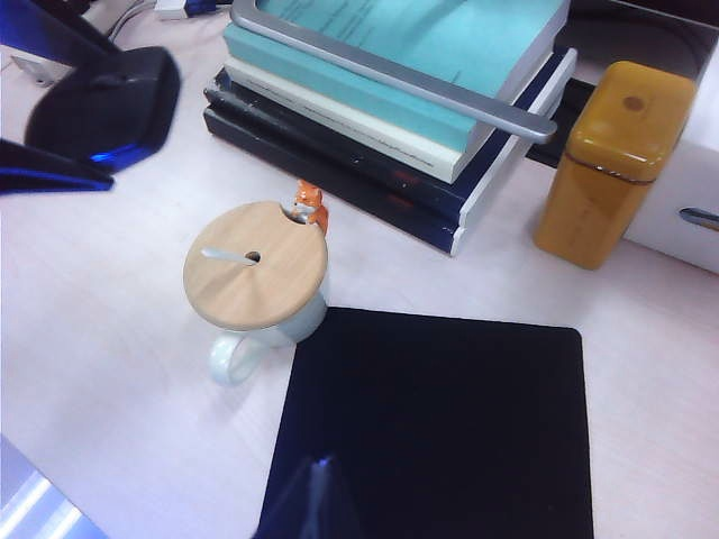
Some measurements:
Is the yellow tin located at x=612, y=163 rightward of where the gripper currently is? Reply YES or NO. YES
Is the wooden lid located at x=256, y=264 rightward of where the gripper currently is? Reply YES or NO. NO
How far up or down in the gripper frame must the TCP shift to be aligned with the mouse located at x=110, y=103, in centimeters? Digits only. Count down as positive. -2.7
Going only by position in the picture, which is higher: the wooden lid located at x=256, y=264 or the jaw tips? the wooden lid located at x=256, y=264
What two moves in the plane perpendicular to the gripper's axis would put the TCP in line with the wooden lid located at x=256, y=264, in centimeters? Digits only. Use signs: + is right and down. -7.4, 10.6
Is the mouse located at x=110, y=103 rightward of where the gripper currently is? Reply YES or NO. NO
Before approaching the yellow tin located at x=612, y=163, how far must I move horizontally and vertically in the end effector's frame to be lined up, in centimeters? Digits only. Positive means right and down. 16.0, 3.2
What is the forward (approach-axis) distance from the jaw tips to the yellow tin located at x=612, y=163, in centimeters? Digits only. 25.4
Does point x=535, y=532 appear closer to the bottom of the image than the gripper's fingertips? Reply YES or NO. YES
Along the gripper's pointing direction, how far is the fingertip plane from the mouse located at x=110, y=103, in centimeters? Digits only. 15.9
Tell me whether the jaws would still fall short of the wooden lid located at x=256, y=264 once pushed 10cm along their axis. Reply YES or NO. YES
